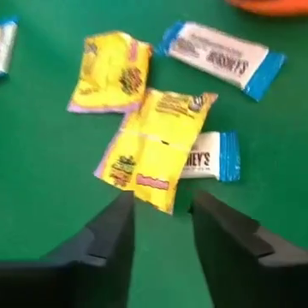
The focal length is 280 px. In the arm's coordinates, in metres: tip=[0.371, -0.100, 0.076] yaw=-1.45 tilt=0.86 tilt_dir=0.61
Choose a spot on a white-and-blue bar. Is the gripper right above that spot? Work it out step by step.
White-and-blue bar: pixel (208, 158)
Spot straight below the gripper: (215, 223)
Offset right in the picture ≈ 0.001 m
Offset up in the picture ≈ 0.040 m
Picture right, in the arm's axes = (cos(yaw), sin(yaw)) = (cos(-1.45), sin(-1.45)) = (0.121, -0.993)
Picture up, in the arm's axes = (-sin(yaw), cos(yaw)) = (0.993, 0.121)
Move = offset right × picture right + offset up × picture up = 0.001 × (0.121, -0.993) + 0.040 × (0.993, 0.121) = (0.040, 0.004) m
New position = tip + move = (0.371, -0.100) + (0.040, 0.004) = (0.411, -0.096) m
Distance to move = √(0.040² + 0.004²) = 0.040 m
Lined up (within 0.02 m)? 0.040 ≥ 0.02, so no
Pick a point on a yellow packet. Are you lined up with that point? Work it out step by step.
Yellow packet: pixel (152, 148)
Spot straight below the gripper: (215, 223)
Offset right in the picture ≈ -0.034 m
Offset up in the picture ≈ 0.050 m
Picture right, in the arm's axes = (cos(yaw), sin(yaw)) = (cos(-1.45), sin(-1.45)) = (0.121, -0.993)
Picture up, in the arm's axes = (-sin(yaw), cos(yaw)) = (0.993, 0.121)
Move = offset right × picture right + offset up × picture up = -0.034 × (0.121, -0.993) + 0.050 × (0.993, 0.121) = (0.046, 0.040) m
New position = tip + move = (0.371, -0.100) + (0.046, 0.040) = (0.417, -0.060) m
Distance to move = √(0.046² + 0.040²) = 0.061 m
Lined up (within 0.02 m)? 0.061 ≥ 0.02, so no
